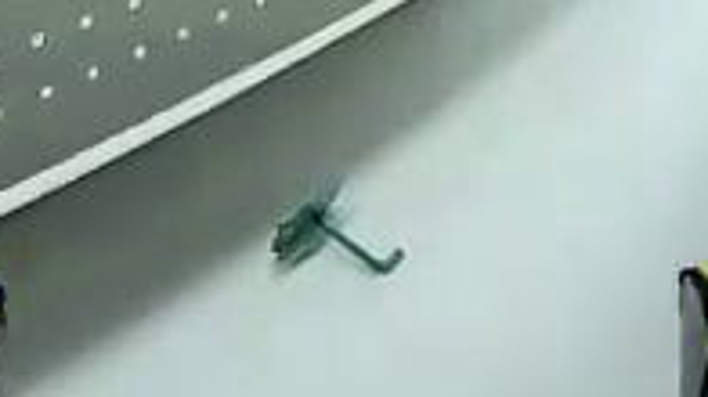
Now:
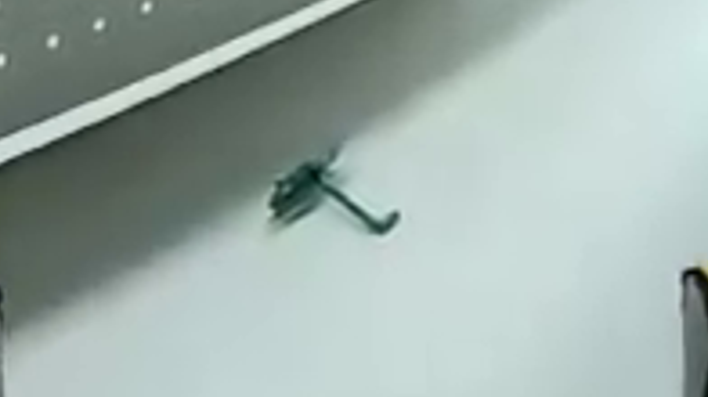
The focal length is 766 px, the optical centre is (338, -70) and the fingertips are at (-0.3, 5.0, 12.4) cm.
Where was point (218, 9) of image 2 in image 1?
[213, 49]
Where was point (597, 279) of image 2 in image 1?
[600, 304]
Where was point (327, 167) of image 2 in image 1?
[328, 208]
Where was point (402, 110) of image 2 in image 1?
[402, 142]
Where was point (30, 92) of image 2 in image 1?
[27, 144]
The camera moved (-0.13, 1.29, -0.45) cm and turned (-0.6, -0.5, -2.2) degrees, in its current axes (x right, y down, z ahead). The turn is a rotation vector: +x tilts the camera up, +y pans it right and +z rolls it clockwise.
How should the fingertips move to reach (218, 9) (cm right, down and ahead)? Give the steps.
Match in image 1: (213, 49)
Lens distortion: small
Corrected for the turn = (213, 49) rotated by (0.6, 0.5, 2.2) degrees = (216, 36)
Disparity in y = 36 - 9 = 27 px
Pixels from centre = 36 - (-70) = 106 px
Depth = (focal length * move down - pixels from centre * move ahead) / disparity = (766 * 1.29 - 106 * (-0.45)) / 27 = (988.14 - (-47.7)) / 27 = 1035.84 / 27 = 38.4 cm
Right of the camera = (x - centre x) * depth / focal length = (218 - 338) * 38.4 / 766 = -6.0 cm
Down from the camera = (y - centre y) * depth / focal length = (9 - (-70)) * 38.4 / 766 = 4.0 cm
Offset = (right, down, depth) - fingertips = (-6.0, 4.0, 38.4) - (-0.3, 5.0, 12.4) = (-5.7, -1.0, 26.0) cm
Between the fingers? no
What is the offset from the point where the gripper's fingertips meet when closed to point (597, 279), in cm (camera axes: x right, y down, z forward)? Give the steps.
Match in image 1: (600, 304)
Lens distortion: too large to triangulate
Estimated depth: about 26.8 cm
Right of the camera: about 10.3 cm
Down from the camera: about 13.8 cm
Offset = (right, down, depth) - fingertips = (10.3, 13.8, 26.8) - (-0.3, 5.0, 12.4) = (10.6, 8.8, 14.4) cm
Between the fingers? no
